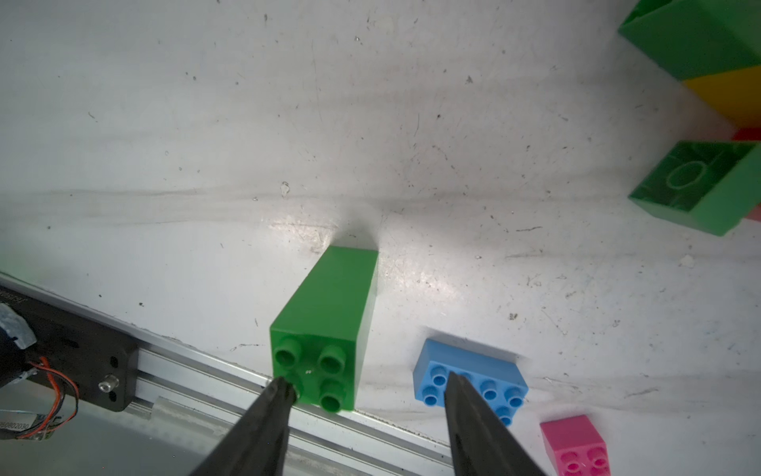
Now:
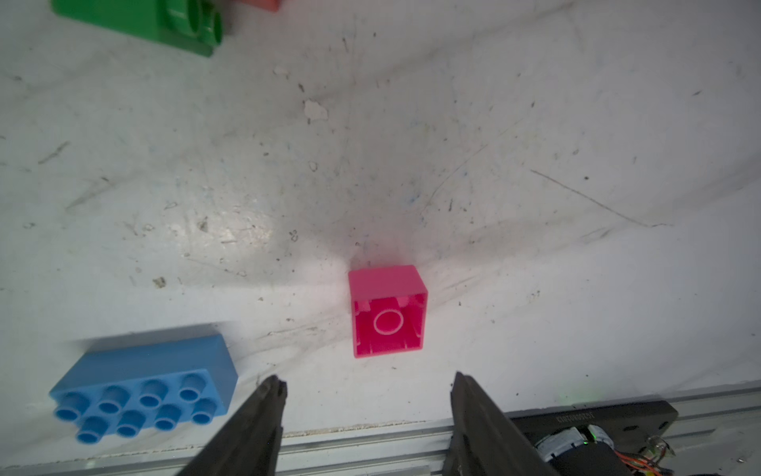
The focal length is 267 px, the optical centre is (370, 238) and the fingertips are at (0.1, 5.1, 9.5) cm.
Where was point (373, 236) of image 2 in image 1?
[665, 344]
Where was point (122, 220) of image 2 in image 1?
[528, 274]
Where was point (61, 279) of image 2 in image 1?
[462, 291]
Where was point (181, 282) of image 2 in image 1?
[524, 321]
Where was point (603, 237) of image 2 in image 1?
out of view
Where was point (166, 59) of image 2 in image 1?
[628, 209]
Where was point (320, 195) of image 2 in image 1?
[652, 306]
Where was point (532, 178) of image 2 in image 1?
out of view
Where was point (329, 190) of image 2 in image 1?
[660, 306]
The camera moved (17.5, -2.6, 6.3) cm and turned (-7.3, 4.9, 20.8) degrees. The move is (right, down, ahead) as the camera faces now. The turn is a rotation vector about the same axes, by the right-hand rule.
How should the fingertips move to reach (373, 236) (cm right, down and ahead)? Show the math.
Match in image 1: (665, 344)
Lens distortion: small
Corrected for the turn = (665, 344) rotated by (7.3, -4.9, -20.8) degrees = (625, 205)
Disparity in x = 625 - 373 = 252 px
Pixels from centre = 625 - 370 = 255 px
Depth = (focal length × move right - pixels from centre × move ahead) / disparity = (267 × 17.5 - 255 × 6.3) / 252 = (4672.5 - 1606.5) / 252 = 3066 / 252 = 12.2 cm
Right of the camera = (x - centre x) × depth / focal length = (373 - 370) × 12.2 / 267 = 0.1 cm
Down from the camera = (y - centre y) × depth / focal length = (236 - 238) × 12.2 / 267 = -0.1 cm
From the fingertips = (right, down, depth) - fingertips = (0.1, -0.1, 12.2) - (0.1, 5.1, 9.5) = (0.0, -5.2, 2.7) cm
Between the fingers? no
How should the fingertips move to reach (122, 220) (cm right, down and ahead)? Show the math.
Match in image 1: (528, 274)
Lens distortion: small
Corrected for the turn = (528, 274) rotated by (7.3, -4.9, -20.8) degrees = (496, 188)
Disparity in x = 496 - 122 = 374 px
Pixels from centre = 496 - 370 = 126 px
Depth = (focal length × move right - pixels from centre × move ahead) / disparity = (267 × 17.5 - 126 × 6.3) / 374 = (4672.5 - 793.8) / 374 = 3878.7 / 374 = 10.4 cm
Right of the camera = (x - centre x) × depth / focal length = (122 - 370) × 10.4 / 267 = -9.7 cm
Down from the camera = (y - centre y) × depth / focal length = (220 - 238) × 10.4 / 267 = -0.7 cm
From the fingertips = (right, down, depth) - fingertips = (-9.7, -0.7, 10.4) - (0.1, 5.1, 9.5) = (-9.8, -5.8, 0.9) cm
Between the fingers? no
